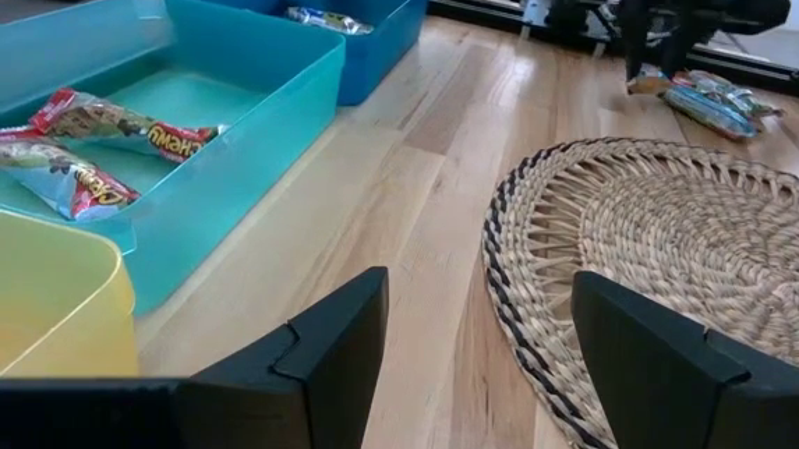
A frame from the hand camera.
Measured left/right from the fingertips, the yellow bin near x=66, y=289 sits sixteen centimetres left.
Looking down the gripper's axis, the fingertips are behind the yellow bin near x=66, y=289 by six centimetres.
